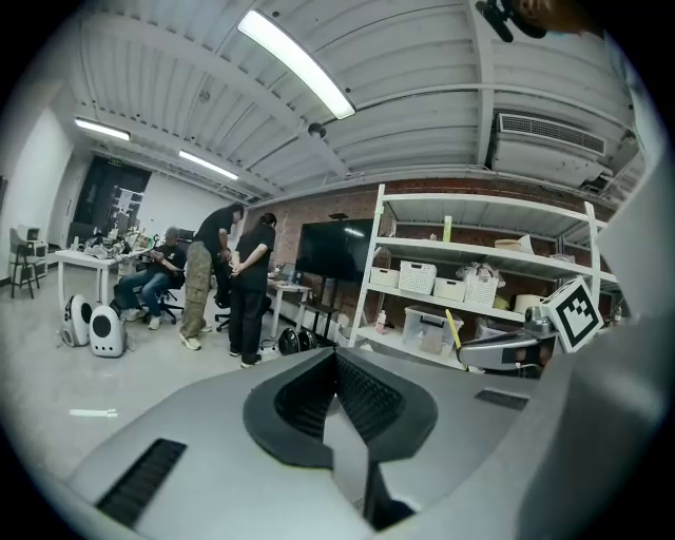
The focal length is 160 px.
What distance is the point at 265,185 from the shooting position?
348.0 centimetres

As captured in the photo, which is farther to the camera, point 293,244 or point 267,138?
point 293,244

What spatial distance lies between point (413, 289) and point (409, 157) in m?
2.06

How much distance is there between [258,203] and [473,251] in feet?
15.83

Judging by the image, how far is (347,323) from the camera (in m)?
2.22

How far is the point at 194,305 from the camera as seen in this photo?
4.182ft

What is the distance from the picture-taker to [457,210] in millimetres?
1236

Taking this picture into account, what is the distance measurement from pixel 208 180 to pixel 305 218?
318.1 cm

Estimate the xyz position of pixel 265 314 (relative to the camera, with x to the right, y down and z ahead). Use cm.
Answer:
(-135.1, 82.9, 292.2)

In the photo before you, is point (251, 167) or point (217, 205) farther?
point (217, 205)

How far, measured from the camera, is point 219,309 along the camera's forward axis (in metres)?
2.50

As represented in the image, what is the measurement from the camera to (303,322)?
2.67m

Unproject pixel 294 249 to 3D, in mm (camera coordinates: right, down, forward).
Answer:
(-776, -457, 3055)

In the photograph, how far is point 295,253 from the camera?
301.0 centimetres

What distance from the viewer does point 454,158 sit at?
1624 millimetres

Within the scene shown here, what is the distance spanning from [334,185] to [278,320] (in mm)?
2643

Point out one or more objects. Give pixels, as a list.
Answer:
- knife [451,325]

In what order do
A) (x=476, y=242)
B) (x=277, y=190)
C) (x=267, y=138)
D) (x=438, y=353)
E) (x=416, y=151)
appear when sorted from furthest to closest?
(x=277, y=190), (x=267, y=138), (x=416, y=151), (x=476, y=242), (x=438, y=353)
